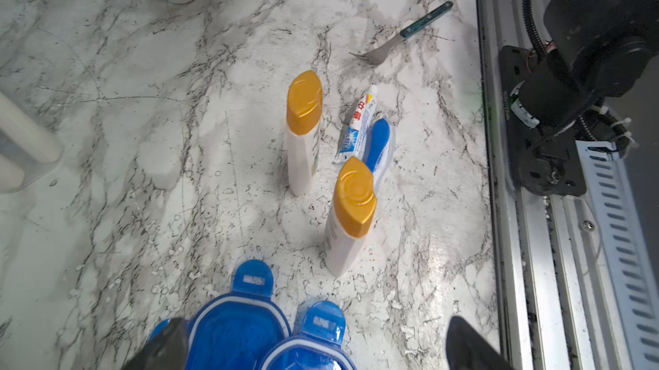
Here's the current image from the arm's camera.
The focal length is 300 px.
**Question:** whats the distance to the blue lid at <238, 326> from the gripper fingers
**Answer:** 0.163 metres

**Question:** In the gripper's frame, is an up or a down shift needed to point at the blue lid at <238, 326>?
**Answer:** down

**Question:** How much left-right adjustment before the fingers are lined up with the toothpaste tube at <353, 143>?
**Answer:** 0.043 metres right

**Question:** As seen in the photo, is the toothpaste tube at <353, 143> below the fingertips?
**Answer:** no

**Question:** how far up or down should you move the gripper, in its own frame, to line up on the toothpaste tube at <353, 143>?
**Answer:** 0.037 metres down

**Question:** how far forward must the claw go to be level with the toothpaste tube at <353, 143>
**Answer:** 0.216 metres

